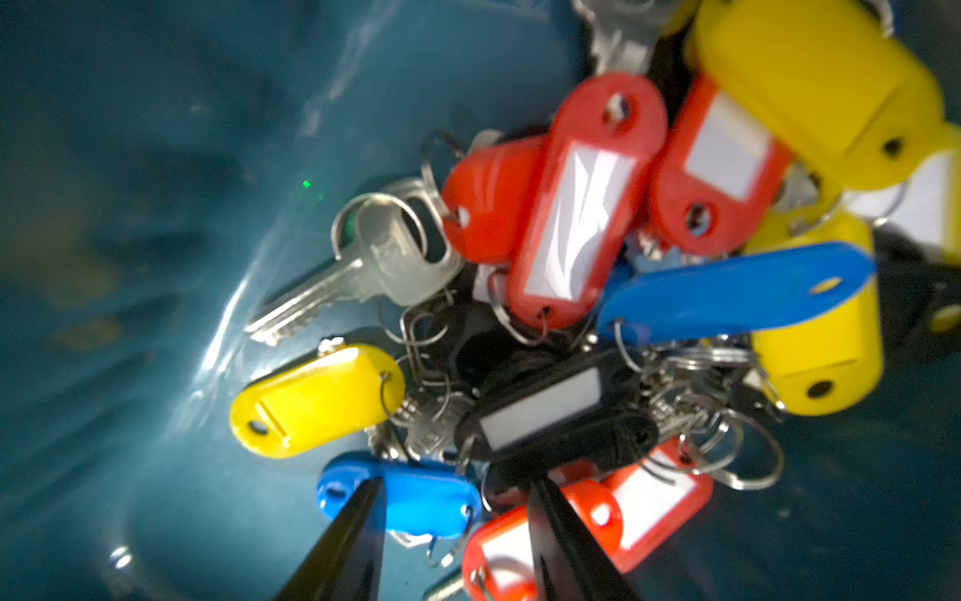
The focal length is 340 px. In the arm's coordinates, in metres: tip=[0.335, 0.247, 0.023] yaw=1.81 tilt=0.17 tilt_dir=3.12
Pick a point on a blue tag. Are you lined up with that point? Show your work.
Blue tag: pixel (416, 500)
Where the gripper would land: (469, 491)
Error right in the image ≈ -0.015 m
Error up in the image ≈ -0.003 m
Image right, in the arm's axes = (cos(yaw), sin(yaw)) = (cos(1.81), sin(1.81)) = (-0.237, 0.972)
Image up, in the arm's axes = (-sin(yaw), cos(yaw)) = (-0.972, -0.237)
Move = error right · image right + error up · image up = -0.015 · (-0.237, 0.972) + (-0.003) · (-0.972, -0.237) = (0.006, -0.014) m
Goal = tip + move = (0.335, 0.247) + (0.006, -0.014) = (0.341, 0.233) m
Length of the move = √(0.006² + (-0.014)²) = 0.015 m
Lined up (within 0.02 m)? 0.015 < 0.02, so yes
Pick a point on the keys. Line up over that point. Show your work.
Keys: pixel (571, 234)
Where the gripper would land: (469, 491)
Error right in the image ≈ 0.019 m
Error up in the image ≈ 0.069 m
Image right, in the arm's axes = (cos(yaw), sin(yaw)) = (cos(1.81), sin(1.81)) = (-0.237, 0.972)
Image up, in the arm's axes = (-sin(yaw), cos(yaw)) = (-0.972, -0.237)
Move = error right · image right + error up · image up = 0.019 · (-0.237, 0.972) + 0.069 · (-0.972, -0.237) = (-0.072, 0.002) m
Goal = tip + move = (0.335, 0.247) + (-0.072, 0.002) = (0.263, 0.249) m
Length of the move = √((-0.072)² + 0.002²) = 0.072 m
Lined up before the move (within 0.02 m)? 0.072 ≥ 0.02, so no
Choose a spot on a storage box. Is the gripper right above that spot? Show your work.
Storage box: pixel (130, 260)
Where the gripper would land: (469, 491)
Error right in the image ≈ -0.059 m
Error up in the image ≈ 0.066 m
Image right, in the arm's axes = (cos(yaw), sin(yaw)) = (cos(1.81), sin(1.81)) = (-0.237, 0.972)
Image up, in the arm's axes = (-sin(yaw), cos(yaw)) = (-0.972, -0.237)
Move = error right · image right + error up · image up = -0.059 · (-0.237, 0.972) + 0.066 · (-0.972, -0.237) = (-0.050, -0.073) m
Goal = tip + move = (0.335, 0.247) + (-0.050, -0.073) = (0.285, 0.174) m
Length of the move = √((-0.050)² + (-0.073)²) = 0.088 m
Lined up (within 0.02 m)? 0.088 ≥ 0.02, so no
